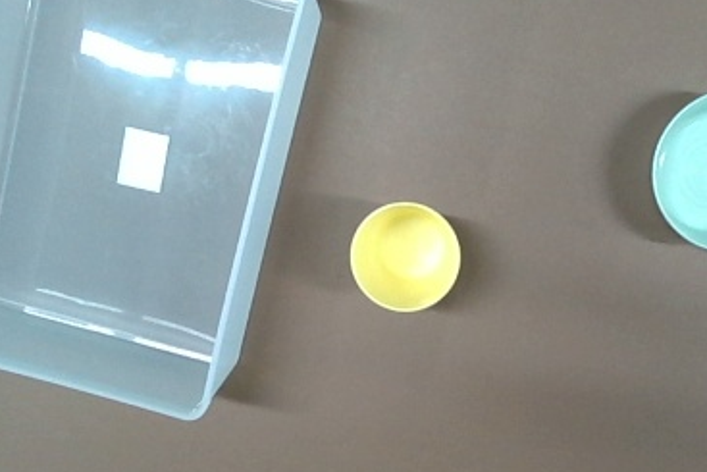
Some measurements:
Looking at the picture, would you say the small white label at [143, 157] is left or right of the yellow cup at [403, 247]?
Answer: Left.
Looking at the gripper camera image, is the yellow cup at [403, 247] wider than 6 cm? (yes/no)
Answer: Yes.
Tell me whether the small white label at [143, 157] needs to go down or up in the image to reach the yellow cup at [403, 247].
Answer: Down.
